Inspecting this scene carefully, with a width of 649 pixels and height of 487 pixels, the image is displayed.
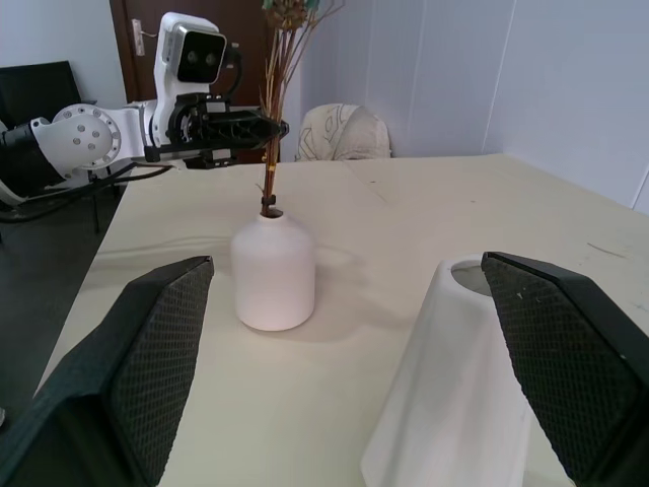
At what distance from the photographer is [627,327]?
0.07 meters

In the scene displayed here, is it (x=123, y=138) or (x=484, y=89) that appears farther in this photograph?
(x=484, y=89)

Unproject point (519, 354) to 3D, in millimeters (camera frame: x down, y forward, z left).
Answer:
(24, 87, -44)

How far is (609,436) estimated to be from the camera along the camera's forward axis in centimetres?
6.1

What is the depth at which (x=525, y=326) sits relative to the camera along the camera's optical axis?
84 mm

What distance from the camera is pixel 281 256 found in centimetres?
33.4

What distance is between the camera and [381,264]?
0.48 meters

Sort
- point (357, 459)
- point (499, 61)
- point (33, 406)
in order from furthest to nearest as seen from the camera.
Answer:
point (499, 61)
point (357, 459)
point (33, 406)

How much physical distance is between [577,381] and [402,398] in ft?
0.48

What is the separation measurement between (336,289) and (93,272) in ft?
0.87

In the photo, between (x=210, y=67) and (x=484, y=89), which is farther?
(x=484, y=89)

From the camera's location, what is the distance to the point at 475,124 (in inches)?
37.77

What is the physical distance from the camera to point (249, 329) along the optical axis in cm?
36.4

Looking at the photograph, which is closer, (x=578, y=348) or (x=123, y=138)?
(x=578, y=348)

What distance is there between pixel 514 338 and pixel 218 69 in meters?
0.33

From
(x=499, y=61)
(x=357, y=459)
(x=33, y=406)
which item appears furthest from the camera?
(x=499, y=61)

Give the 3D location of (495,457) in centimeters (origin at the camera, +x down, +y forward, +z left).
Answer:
(9.4, 17.4, -7.7)

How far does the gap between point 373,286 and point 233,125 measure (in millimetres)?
222

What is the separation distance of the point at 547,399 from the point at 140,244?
505 mm

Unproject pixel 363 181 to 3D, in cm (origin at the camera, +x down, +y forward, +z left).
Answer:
(-11.9, 76.1, -8.5)

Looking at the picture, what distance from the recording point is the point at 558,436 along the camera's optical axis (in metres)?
0.07

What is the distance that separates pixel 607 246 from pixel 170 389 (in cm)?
64.8

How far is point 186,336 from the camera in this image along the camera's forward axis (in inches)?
3.26
